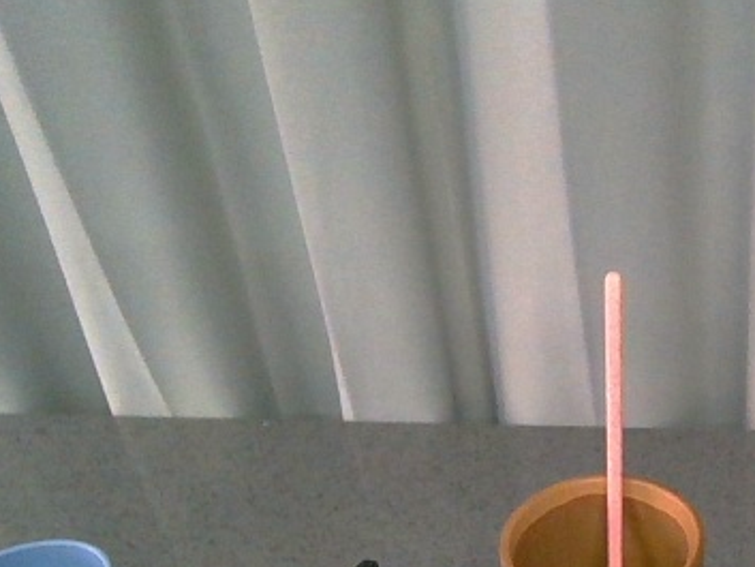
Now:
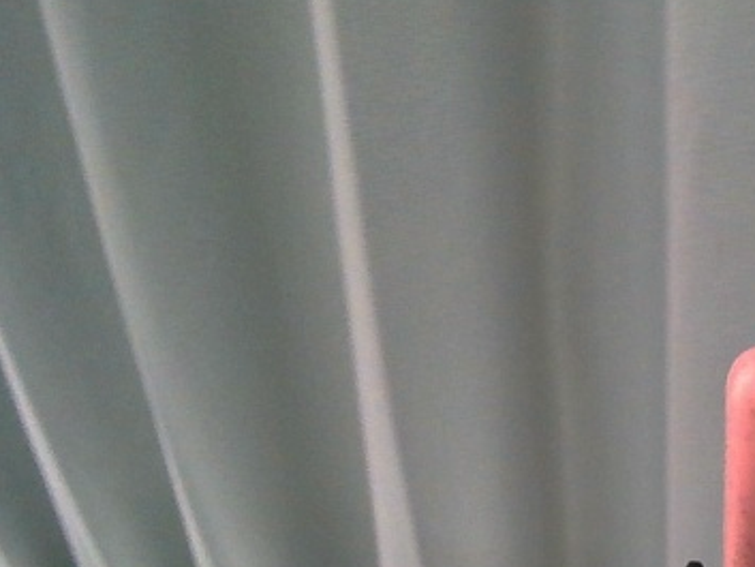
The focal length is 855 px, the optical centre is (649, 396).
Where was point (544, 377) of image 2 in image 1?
[176, 82]
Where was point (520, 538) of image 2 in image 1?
[184, 226]
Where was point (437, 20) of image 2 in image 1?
out of view
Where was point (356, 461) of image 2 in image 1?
[21, 186]
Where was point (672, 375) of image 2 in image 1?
[261, 37]
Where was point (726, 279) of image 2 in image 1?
out of view
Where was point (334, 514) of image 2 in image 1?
[13, 246]
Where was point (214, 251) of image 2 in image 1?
out of view
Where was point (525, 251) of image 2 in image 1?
out of view
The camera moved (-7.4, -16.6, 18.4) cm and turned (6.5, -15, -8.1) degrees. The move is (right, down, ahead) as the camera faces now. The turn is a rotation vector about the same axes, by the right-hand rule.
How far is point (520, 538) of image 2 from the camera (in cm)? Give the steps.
Match in image 1: (184, 226)
Lens distortion: small
Corrected for the turn = (184, 226) rotated by (-6.5, 15, 8.1) degrees = (466, 294)
Shift in y = 294 - 538 = -244 px
Pixels from centre = 294 - 396 = -102 px
Depth = (focal length * move down - pixels from centre * move ahead) / shift = (855 * (-16.6) - (-102) * 18.4) / (-244) = (-14193 - (-1876.8)) / (-244) = -12316.2 / (-244) = 50.5 cm
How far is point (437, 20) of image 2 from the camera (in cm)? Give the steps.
Match in image 1: out of view, so can't triangulate
Depth by eye: about 35.9 cm
